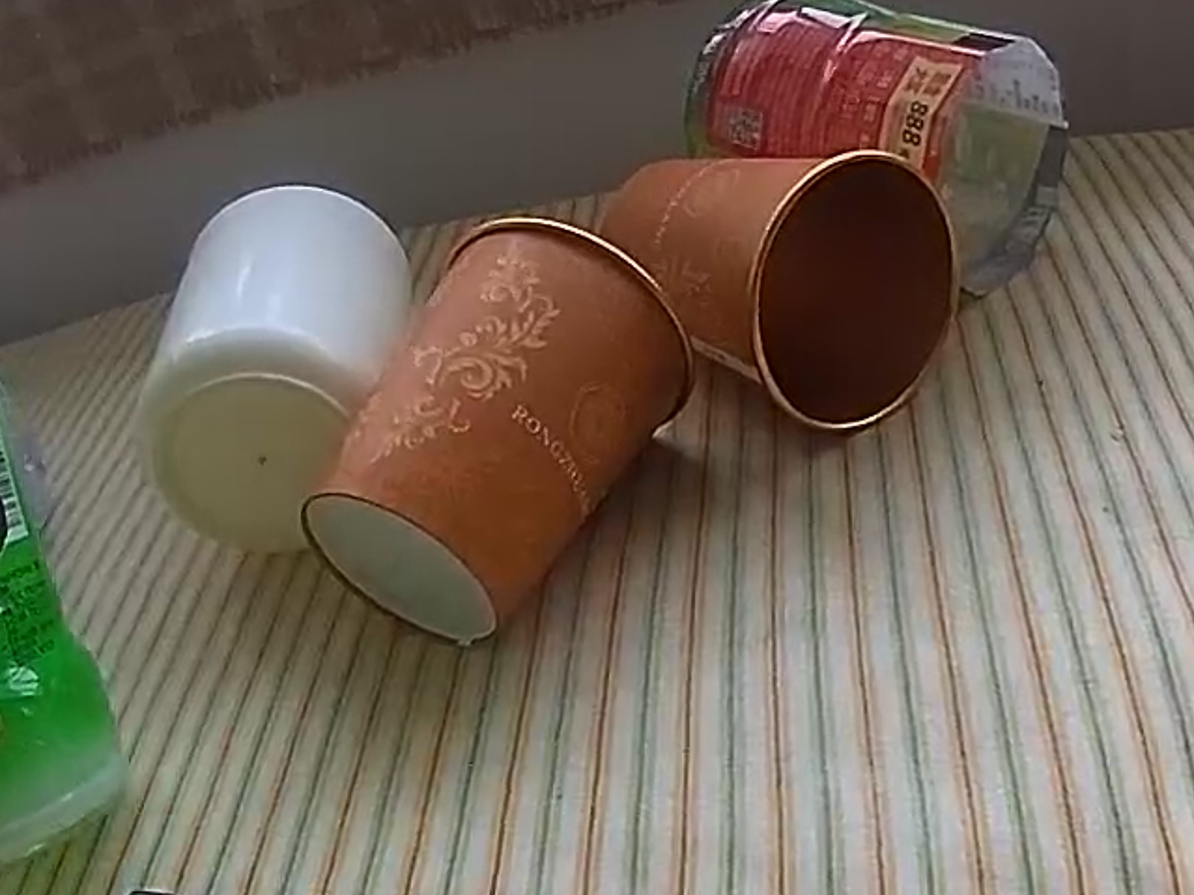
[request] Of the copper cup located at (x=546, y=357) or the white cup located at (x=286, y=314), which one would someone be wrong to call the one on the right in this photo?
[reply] the white cup
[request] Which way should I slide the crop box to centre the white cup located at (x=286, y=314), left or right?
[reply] left
